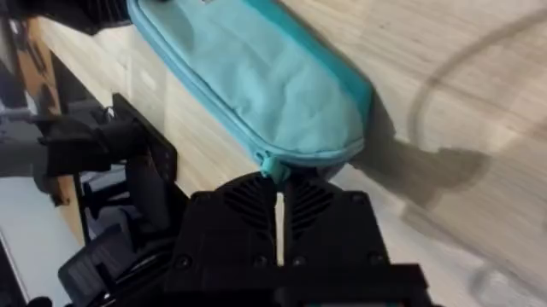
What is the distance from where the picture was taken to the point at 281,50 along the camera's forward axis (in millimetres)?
226

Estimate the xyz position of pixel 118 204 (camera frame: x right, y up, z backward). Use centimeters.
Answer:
(-114.3, -39.8, -224.6)

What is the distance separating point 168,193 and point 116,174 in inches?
37.77

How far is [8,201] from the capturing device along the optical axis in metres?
2.510

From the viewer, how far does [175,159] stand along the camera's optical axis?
1.586ft

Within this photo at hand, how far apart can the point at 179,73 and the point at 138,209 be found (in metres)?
2.085

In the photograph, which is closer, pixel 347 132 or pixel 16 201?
pixel 347 132

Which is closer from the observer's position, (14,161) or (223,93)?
(223,93)

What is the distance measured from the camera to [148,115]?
510mm

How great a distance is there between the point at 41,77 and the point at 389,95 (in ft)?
5.724

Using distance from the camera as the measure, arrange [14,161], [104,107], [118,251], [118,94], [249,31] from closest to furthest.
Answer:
1. [249,31]
2. [14,161]
3. [118,94]
4. [104,107]
5. [118,251]

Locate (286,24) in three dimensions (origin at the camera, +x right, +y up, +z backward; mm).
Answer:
(7, 97, -243)

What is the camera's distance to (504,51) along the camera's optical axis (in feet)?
0.564

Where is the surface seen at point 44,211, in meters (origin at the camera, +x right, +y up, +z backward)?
(-1.920, -0.512, -2.568)

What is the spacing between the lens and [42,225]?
2.503 m

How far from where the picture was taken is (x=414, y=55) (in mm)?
204

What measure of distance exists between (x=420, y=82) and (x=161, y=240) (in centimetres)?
167.4

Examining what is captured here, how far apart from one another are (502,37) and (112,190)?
252.4cm

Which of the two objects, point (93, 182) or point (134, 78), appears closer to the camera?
point (134, 78)

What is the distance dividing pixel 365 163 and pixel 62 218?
303.0 centimetres

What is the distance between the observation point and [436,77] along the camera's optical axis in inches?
7.85

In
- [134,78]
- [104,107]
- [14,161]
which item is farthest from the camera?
[104,107]

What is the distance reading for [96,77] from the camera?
0.620m
